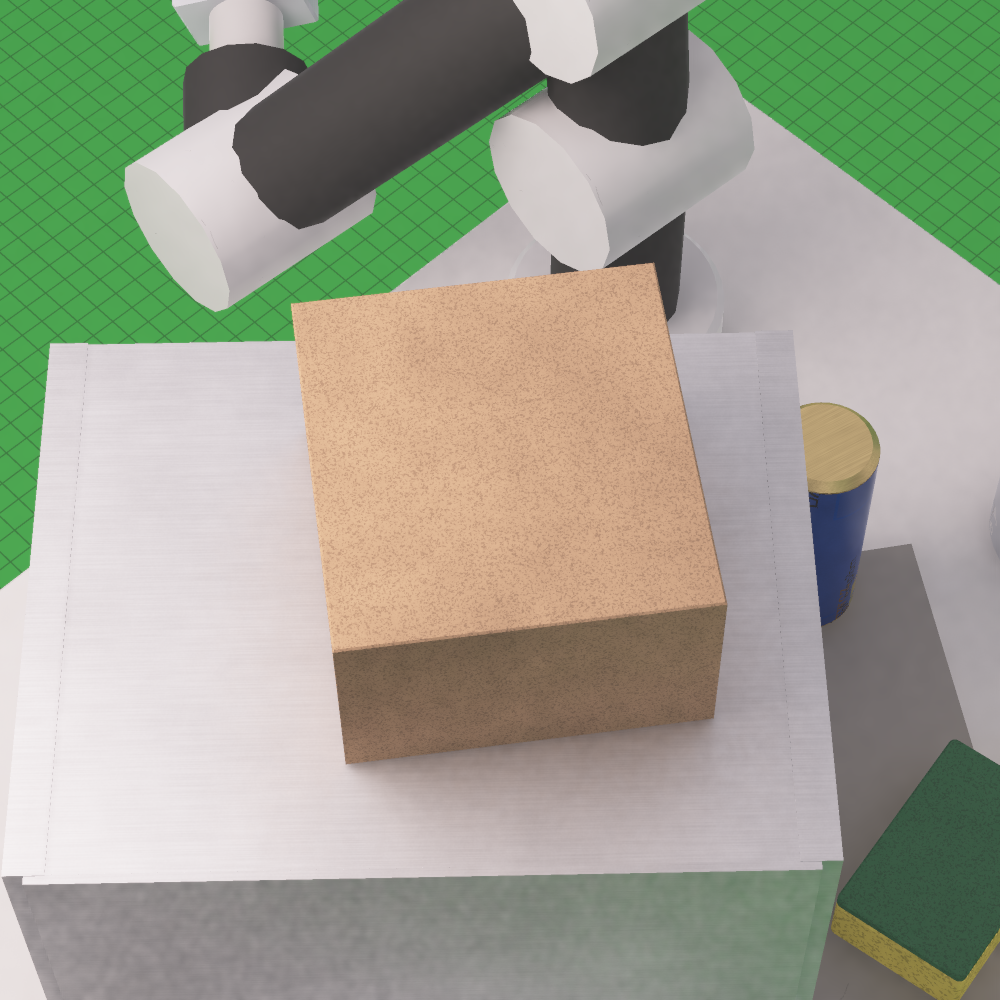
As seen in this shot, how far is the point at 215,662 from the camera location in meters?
1.10

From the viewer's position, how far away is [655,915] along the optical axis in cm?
108.1

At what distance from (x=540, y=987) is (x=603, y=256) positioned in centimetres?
38.9

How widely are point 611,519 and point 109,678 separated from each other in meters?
0.22

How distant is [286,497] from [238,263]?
0.29 metres

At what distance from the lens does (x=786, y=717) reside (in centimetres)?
108.5

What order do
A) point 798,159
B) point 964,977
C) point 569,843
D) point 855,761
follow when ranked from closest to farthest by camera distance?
point 569,843 < point 964,977 < point 855,761 < point 798,159

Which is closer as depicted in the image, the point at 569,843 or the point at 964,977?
the point at 569,843

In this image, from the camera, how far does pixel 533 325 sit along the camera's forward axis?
108.2 centimetres

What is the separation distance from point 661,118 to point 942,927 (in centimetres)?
41.0

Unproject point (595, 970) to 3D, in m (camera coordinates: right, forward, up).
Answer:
(0.040, 1.125, -0.195)

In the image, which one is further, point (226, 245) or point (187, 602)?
point (226, 245)

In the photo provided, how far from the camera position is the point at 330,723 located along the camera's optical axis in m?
1.08

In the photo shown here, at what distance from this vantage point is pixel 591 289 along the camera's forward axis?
1.09 metres

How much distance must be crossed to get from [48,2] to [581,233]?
61.95 inches

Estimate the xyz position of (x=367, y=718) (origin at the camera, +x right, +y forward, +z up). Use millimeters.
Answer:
(-51, 1045, -84)

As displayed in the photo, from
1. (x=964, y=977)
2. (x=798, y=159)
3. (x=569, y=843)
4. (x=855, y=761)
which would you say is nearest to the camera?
(x=569, y=843)

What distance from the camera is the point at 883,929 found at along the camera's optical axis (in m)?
1.26

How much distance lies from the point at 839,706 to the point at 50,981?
442 millimetres

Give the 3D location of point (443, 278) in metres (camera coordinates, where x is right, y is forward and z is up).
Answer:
(-0.032, 1.527, 0.125)

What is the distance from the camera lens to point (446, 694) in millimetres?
1038

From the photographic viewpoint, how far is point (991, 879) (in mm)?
1278

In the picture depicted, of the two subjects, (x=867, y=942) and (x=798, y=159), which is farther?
(x=798, y=159)
